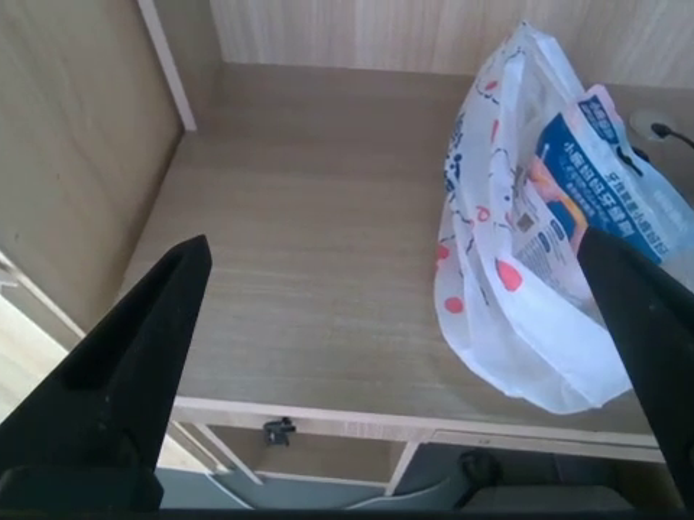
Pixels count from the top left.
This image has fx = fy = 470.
**Question:** What's the camera's distance to the shopping bag at (537,246)? A rough figure will do. Write numbers in words.
**Answer:** Four hundred two millimetres.

**Question:** Which is the far one, the point at (628,29) or the point at (18,445)?
**Answer:** The point at (628,29).

**Question:** How far is the point at (326,457) from where the picture was taken? A rough figure will do. Write numbers in words.
**Answer:** Nine hundred thirty-five millimetres.

**Question:** Compare the point at (515,390) with the point at (146,171): which one is closer to the camera?
**Answer:** The point at (515,390).

**Question:** Estimate depth: the point at (444,220). A rough figure will do. Write numbers in words.
**Answer:** Four hundred eighty-one millimetres.

**Question:** The point at (146,171) from the point at (326,457), distance? A rough figure will do. Write numbers in words.
**Answer:** Six hundred sixty millimetres.

**Question:** What's the range from the camera to the point at (333,41)? A rough figure will do. Write numbers in words.
**Answer:** Six hundred twenty-six millimetres.

